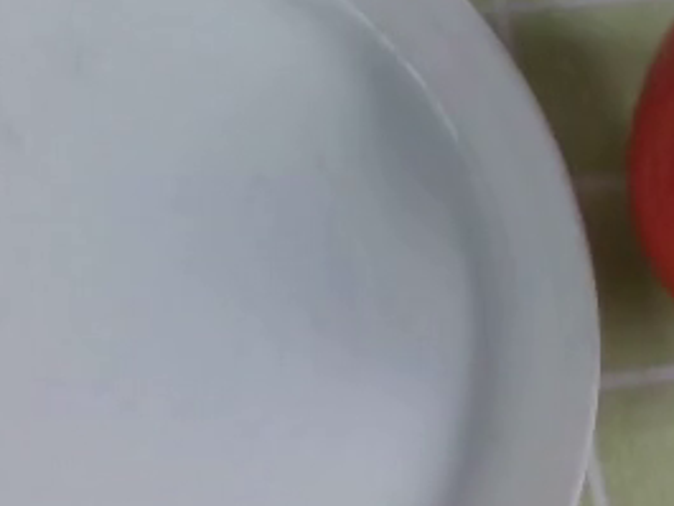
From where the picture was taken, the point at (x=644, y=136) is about 27.3 cm away.
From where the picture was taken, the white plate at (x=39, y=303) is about 28.3 cm away.
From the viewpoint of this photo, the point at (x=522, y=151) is 29.5 cm away.
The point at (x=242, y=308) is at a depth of 28.9 cm.
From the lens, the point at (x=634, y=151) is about 27.9 cm away.
